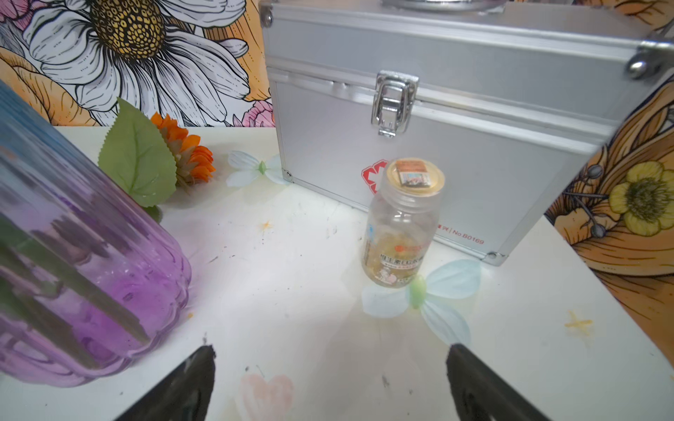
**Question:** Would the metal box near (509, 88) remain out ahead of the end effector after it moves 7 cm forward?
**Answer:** yes

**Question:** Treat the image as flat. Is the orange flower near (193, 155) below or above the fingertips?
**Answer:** In the image, the orange flower near (193, 155) is above the fingertips.

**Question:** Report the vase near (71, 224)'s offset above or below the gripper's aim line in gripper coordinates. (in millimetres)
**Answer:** The TCP, moving up or down in gripper coordinates to center on the vase near (71, 224), needs to go 34 mm up.

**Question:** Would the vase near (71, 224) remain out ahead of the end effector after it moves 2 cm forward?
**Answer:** yes

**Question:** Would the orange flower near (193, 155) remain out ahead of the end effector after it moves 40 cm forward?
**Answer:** no

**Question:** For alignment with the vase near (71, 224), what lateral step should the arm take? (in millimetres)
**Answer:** Approximately 129 mm to the left.

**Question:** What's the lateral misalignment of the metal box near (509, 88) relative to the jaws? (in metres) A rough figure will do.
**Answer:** 0.11 m to the right, roughly.

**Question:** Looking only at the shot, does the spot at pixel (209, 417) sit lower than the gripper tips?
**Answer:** Yes.

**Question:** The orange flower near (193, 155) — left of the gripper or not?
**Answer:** yes

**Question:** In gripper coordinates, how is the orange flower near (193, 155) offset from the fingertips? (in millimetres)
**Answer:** You'd move 163 mm to the left, 28 mm up and 213 mm forward.

